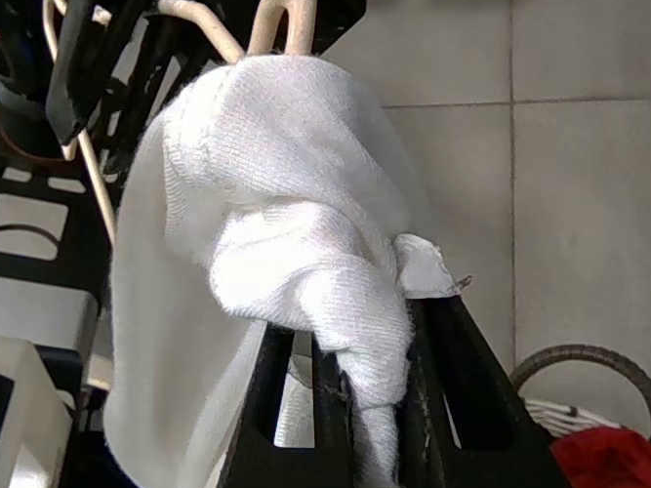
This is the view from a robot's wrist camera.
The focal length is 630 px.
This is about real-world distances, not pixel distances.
Next, the distance between the spot at column 384, row 24 and the spot at column 490, row 305.
59.6 centimetres.
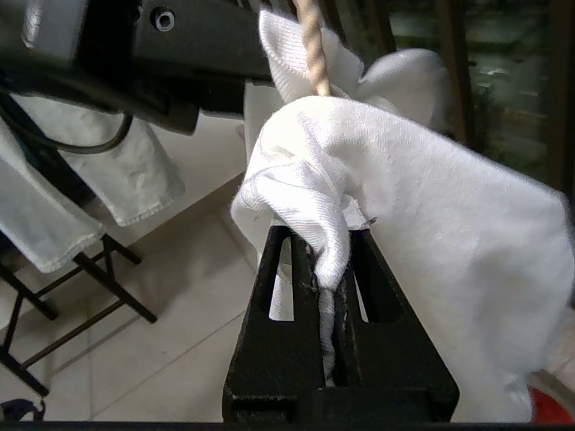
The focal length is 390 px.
Next, the distance between the spot at column 146, row 306 and the spot at column 166, row 336.
19.1 centimetres.
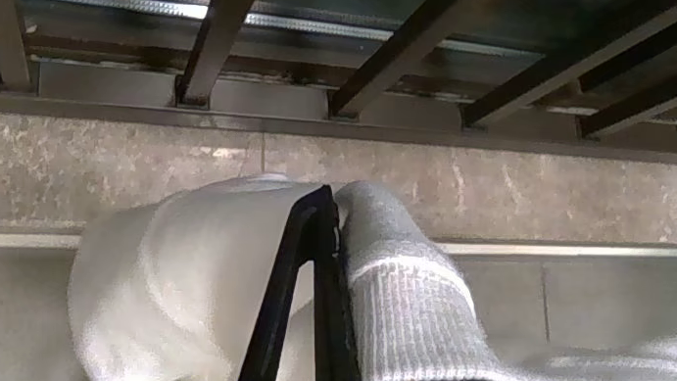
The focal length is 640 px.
Next, the distance between the spot at column 613, row 228 and the spot at column 100, row 169.
55.6 centimetres.
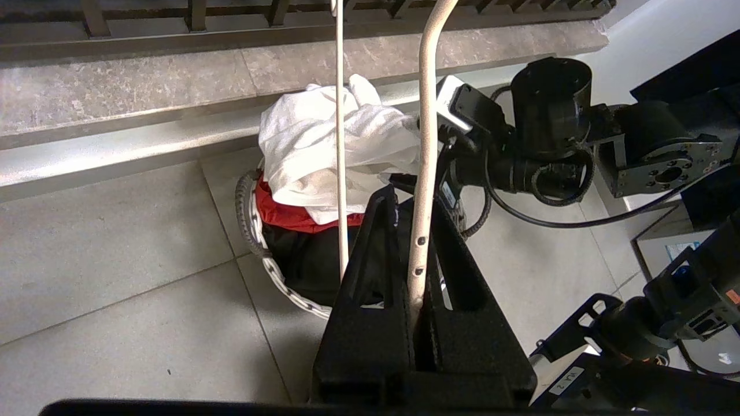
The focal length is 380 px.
Next, the distance between the spot at column 188, row 55 and the spot at column 628, row 269.
164.5 centimetres.
